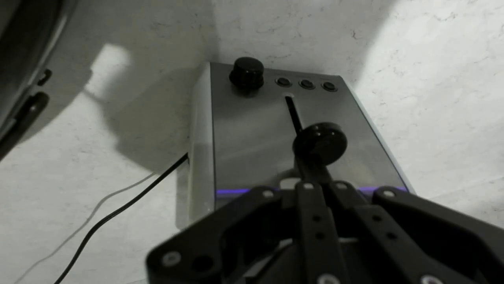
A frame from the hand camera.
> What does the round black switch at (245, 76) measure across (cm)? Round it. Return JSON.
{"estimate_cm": 3}
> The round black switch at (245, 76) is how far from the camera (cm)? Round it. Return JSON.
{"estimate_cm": 24}
